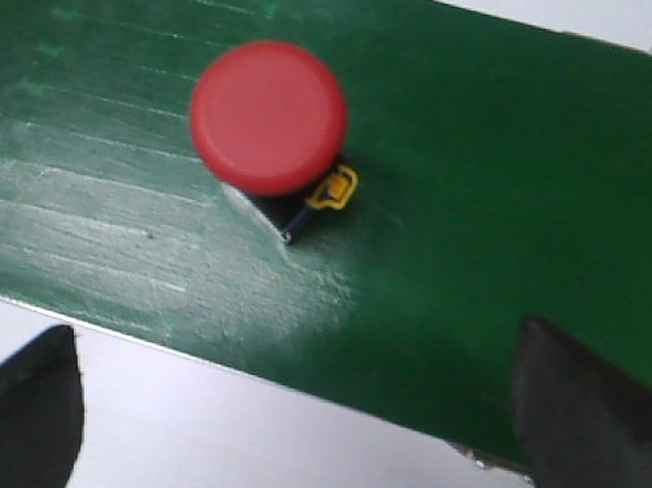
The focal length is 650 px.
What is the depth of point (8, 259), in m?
0.22
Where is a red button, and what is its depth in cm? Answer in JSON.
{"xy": [268, 104], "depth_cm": 15.8}
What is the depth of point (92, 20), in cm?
24.1
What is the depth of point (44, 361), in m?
0.10
